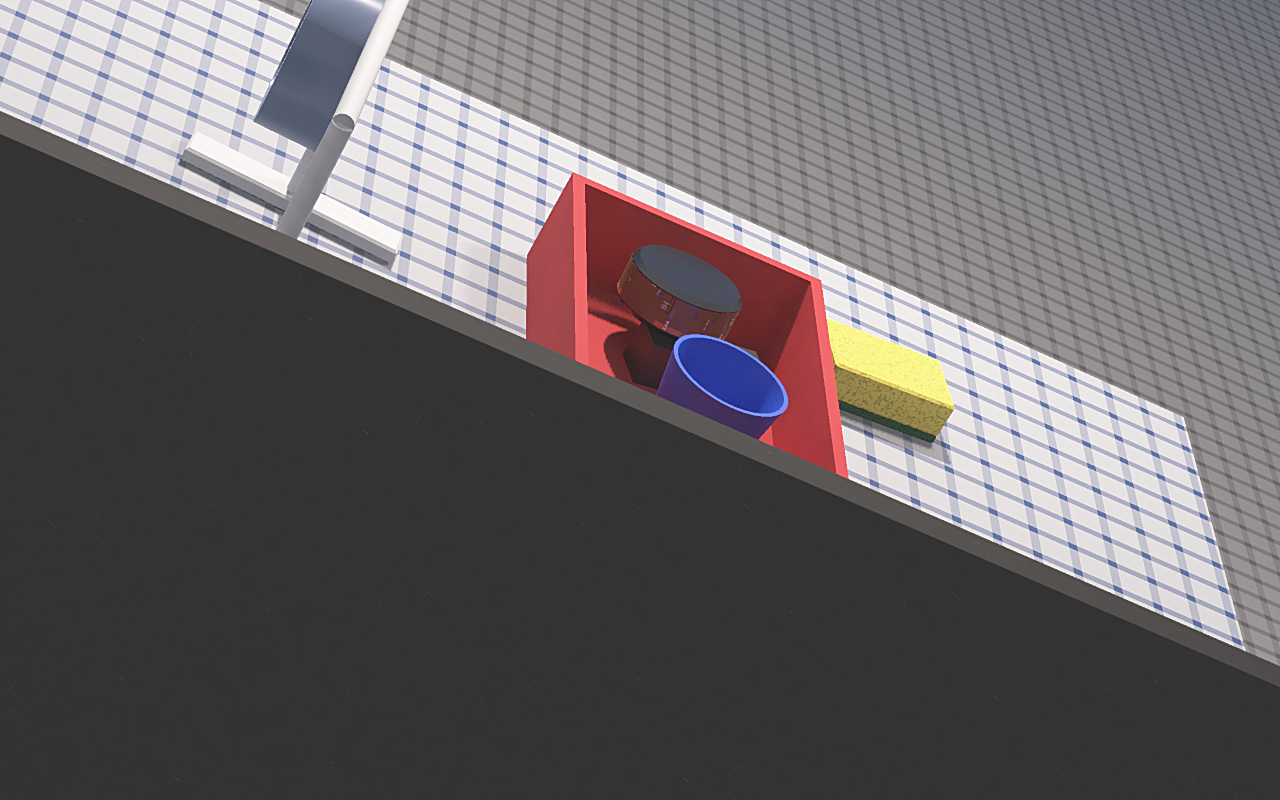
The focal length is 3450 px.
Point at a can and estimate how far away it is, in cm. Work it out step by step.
Pixel: (678, 293)
Opposite edges: (625, 268), (733, 322)
Apparent span = √((733 - 625)² + (322 - 268)²) = 121 px
True span ≈ 8.4 cm
Distance from the camera = focal length × true span / apparent span = 3450 × 8.4 / 121 = 239.5 cm
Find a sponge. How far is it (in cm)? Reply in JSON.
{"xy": [888, 383], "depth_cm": 250.5}
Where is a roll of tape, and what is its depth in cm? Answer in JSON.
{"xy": [317, 69], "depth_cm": 217.8}
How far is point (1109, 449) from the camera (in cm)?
267.6
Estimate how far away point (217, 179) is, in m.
2.348
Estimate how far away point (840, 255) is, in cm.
475.7
